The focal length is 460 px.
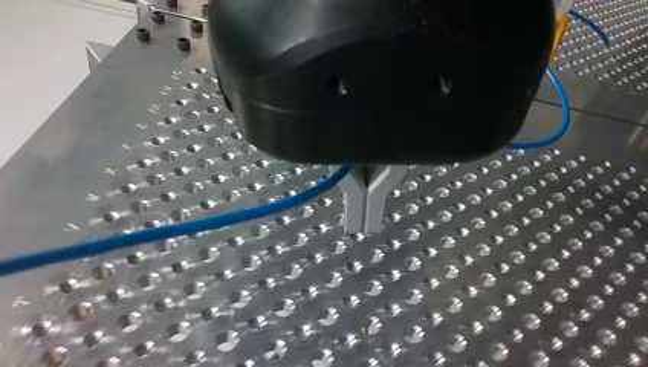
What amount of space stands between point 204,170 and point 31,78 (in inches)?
5.36

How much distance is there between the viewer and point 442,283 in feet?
0.77

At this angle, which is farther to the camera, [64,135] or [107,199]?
[64,135]

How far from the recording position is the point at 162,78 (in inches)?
12.17

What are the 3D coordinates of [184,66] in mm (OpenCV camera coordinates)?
(-101, -91, 323)

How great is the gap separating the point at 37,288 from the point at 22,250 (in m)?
0.02

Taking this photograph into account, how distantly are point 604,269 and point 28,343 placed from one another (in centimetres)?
28.5

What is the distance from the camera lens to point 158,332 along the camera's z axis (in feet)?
0.62

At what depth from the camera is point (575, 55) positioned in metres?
0.47

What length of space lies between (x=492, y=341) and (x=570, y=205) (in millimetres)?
130

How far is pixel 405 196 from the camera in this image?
0.903 feet

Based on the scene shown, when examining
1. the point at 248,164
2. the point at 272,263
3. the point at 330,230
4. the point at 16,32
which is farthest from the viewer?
the point at 16,32

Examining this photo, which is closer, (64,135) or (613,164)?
(64,135)

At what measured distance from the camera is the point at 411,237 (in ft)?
0.84

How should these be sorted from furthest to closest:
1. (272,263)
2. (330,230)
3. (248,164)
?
(248,164) → (330,230) → (272,263)

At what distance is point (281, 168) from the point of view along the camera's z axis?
27.0 centimetres

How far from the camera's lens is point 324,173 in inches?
10.82

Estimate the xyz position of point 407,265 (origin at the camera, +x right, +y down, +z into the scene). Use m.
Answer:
(0.041, 0.035, 0.241)

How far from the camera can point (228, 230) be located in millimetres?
232

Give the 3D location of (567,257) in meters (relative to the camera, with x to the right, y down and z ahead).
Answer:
(0.137, 0.034, 0.268)

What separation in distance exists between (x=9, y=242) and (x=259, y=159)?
12.7 centimetres

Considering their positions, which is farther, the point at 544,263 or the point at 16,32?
the point at 16,32

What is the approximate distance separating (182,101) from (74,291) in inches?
5.69
